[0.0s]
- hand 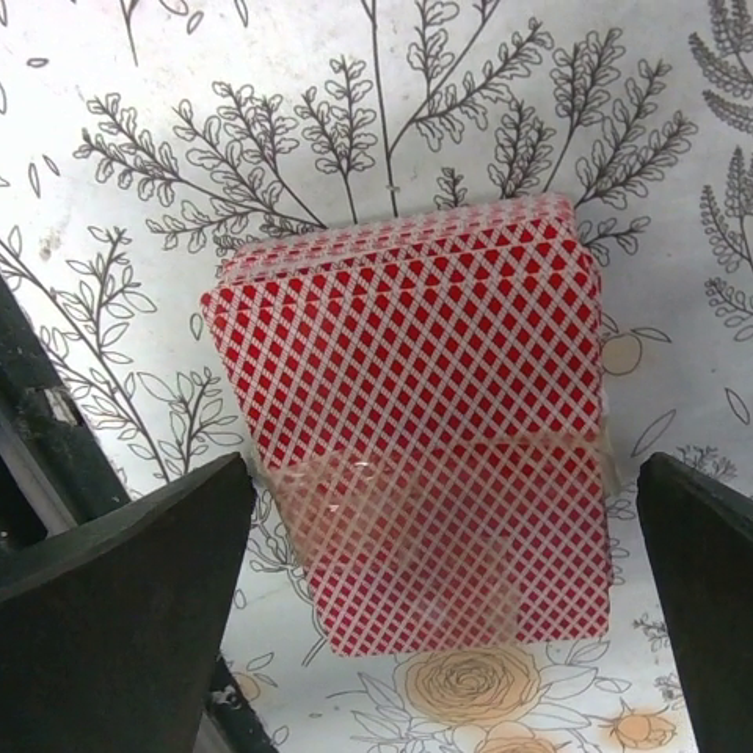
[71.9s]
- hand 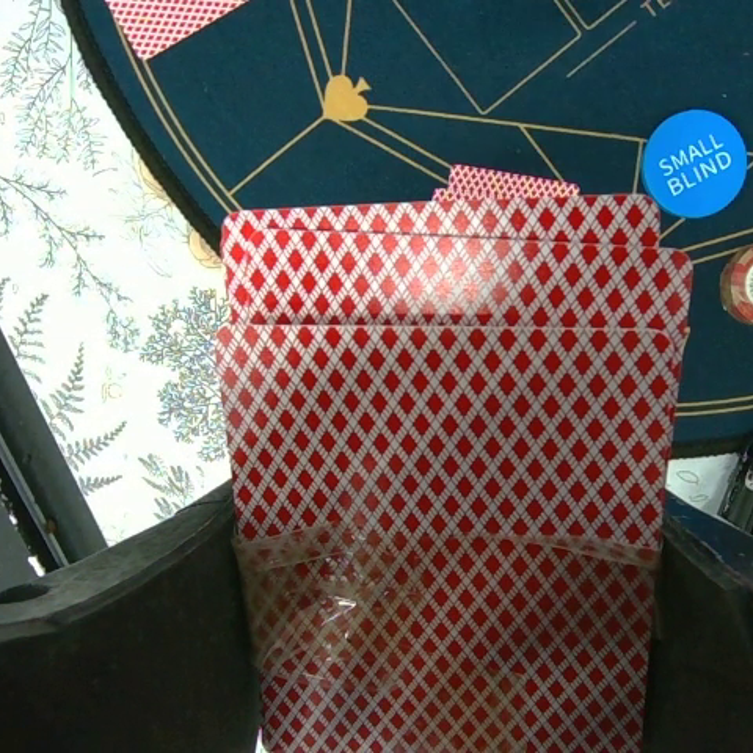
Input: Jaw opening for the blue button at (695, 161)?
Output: 50 millimeters
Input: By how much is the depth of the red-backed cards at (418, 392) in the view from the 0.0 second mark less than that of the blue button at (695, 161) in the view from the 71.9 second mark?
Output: 202 millimeters
